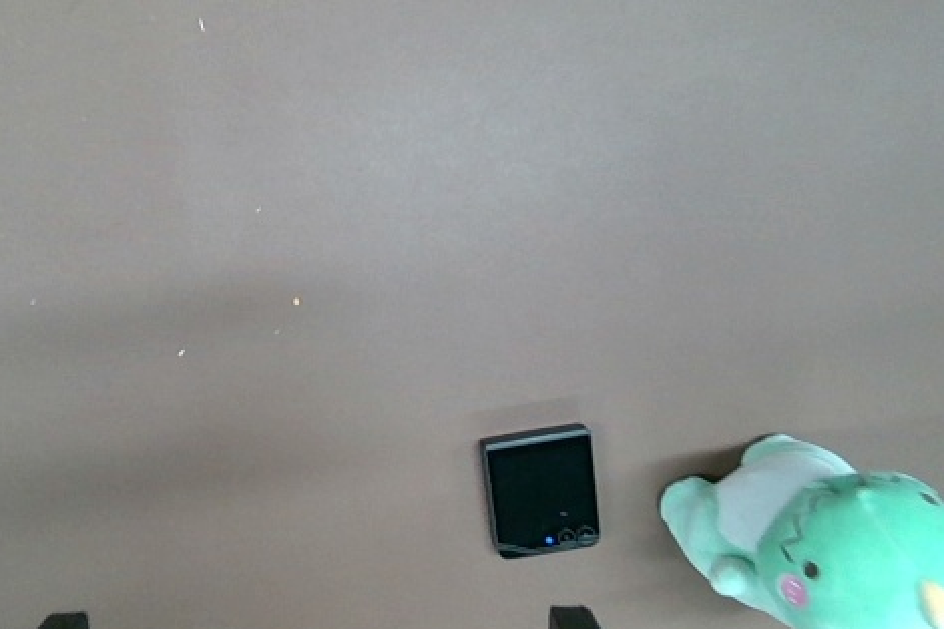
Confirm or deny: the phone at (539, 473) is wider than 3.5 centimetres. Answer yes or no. yes
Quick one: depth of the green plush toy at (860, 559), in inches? around 14.3 inches
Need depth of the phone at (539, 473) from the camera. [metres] around 0.515 metres
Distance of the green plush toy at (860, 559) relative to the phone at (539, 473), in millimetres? around 194 millimetres
